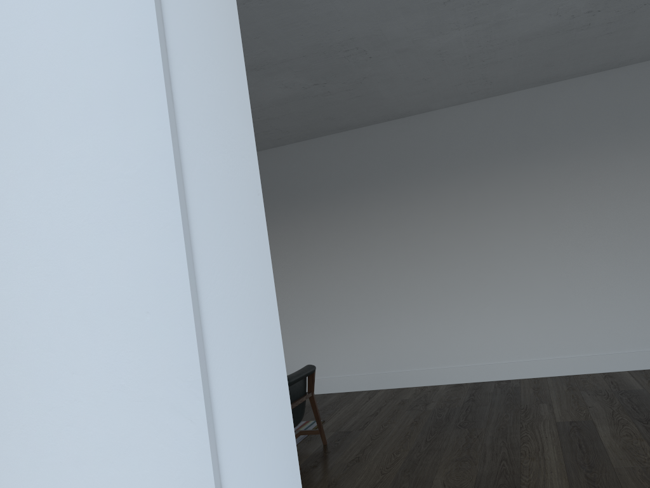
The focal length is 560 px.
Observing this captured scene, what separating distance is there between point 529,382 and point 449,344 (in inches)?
38.3

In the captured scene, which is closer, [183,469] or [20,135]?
[183,469]

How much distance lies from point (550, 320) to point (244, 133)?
5.72 meters

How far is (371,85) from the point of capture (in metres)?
5.53

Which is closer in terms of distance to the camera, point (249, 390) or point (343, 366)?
point (249, 390)

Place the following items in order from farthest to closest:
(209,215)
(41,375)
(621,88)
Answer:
1. (621,88)
2. (41,375)
3. (209,215)

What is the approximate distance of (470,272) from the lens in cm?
655

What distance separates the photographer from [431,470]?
386 cm

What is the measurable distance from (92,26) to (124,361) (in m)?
0.92

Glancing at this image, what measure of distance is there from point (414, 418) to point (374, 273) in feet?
6.83

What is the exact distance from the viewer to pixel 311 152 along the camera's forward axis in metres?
7.23

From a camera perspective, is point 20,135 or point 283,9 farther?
point 283,9

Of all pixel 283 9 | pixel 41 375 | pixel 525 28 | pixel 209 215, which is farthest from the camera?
pixel 525 28

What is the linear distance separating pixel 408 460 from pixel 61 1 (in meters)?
3.67

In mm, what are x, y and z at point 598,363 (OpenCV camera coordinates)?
(2955, 1284, 6073)

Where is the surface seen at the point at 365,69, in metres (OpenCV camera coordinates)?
(0.36, -1.57, 5.08)

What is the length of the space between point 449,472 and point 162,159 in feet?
10.4

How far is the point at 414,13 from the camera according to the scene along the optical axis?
4114mm

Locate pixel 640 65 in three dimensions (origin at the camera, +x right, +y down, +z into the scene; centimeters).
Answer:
(337, -190, 601)

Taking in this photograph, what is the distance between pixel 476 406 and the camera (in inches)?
213

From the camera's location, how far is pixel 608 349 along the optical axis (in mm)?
6056

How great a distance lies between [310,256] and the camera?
23.6 feet

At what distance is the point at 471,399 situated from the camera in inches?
224
